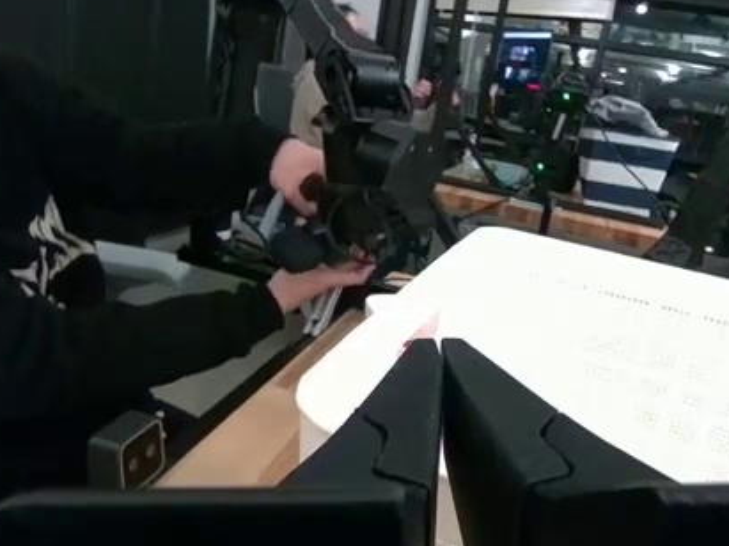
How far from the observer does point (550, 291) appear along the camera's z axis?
1.374 ft

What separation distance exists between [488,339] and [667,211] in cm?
141.9

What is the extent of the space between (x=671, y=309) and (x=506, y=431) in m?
0.376

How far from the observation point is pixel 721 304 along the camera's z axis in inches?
14.82

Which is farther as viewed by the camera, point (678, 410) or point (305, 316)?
point (305, 316)

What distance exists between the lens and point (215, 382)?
1.913 ft

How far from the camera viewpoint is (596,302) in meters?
0.407

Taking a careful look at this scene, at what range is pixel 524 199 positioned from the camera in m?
1.560

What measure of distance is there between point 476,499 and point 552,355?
366 millimetres

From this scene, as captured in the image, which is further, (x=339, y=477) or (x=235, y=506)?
(x=339, y=477)

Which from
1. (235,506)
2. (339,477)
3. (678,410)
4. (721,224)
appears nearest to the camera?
(235,506)

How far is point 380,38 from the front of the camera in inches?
26.93

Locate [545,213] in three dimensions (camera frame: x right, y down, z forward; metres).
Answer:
(0.480, -0.157, 1.504)

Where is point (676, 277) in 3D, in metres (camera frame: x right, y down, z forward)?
(0.216, 0.003, 0.386)

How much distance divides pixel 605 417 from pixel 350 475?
0.402 meters

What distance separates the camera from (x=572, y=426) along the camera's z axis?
0.229ft

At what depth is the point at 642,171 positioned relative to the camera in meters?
1.608

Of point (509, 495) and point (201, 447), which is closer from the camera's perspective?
point (509, 495)

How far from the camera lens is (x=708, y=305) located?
38.0 cm

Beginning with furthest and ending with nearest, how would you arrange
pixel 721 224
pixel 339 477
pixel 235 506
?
pixel 721 224, pixel 339 477, pixel 235 506

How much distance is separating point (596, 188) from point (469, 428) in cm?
173.2

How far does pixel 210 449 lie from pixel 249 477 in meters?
0.050

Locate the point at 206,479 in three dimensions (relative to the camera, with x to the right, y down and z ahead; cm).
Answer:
(-12.0, 15.8, 44.7)
